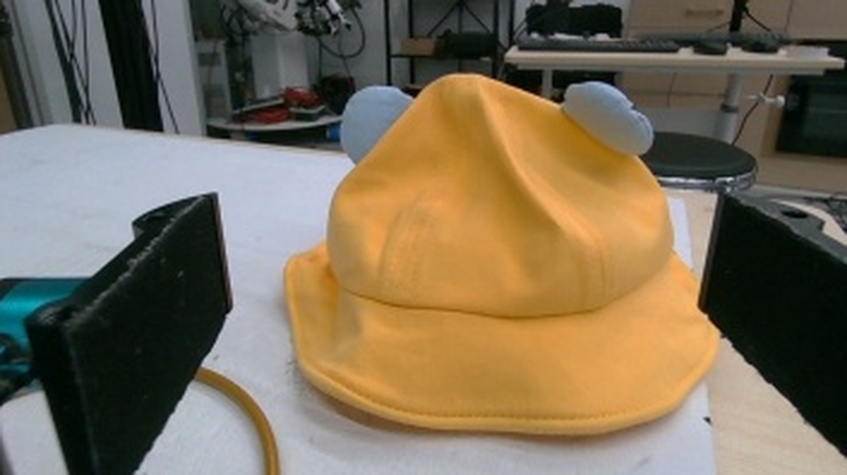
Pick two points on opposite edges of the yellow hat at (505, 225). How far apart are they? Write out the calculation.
Physical span ≈ 14.9 cm
Endpoints: (495, 433), (512, 88)
Apparent span = sqrt((512 - 495)^2 + (433 - 88)^2) = 345 px
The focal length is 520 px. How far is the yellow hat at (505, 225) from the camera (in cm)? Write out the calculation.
Distance from the camera = focal length * physical span / apparent span = 520 * 14.9 / 345 = 22.5 cm
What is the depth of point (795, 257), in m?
0.074
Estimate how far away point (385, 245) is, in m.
0.226
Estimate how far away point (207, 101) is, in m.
3.035
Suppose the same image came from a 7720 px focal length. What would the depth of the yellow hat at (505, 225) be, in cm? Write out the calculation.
Distance from the camera = focal length * physical span / apparent span = 7720 * 14.9 / 345 = 333.4 cm
